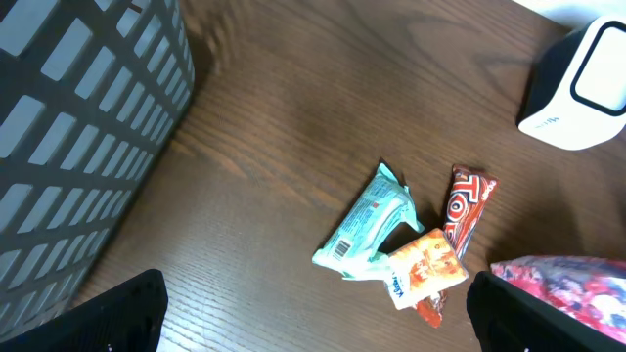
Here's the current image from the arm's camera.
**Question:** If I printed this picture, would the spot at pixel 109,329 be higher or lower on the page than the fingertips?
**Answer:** lower

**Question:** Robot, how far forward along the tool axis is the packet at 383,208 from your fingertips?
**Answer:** 0.198 metres

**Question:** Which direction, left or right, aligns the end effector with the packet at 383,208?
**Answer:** right

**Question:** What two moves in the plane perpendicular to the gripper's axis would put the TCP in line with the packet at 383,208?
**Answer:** 0.068 metres to the right, 0.095 metres down

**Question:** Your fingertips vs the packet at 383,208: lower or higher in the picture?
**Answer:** lower

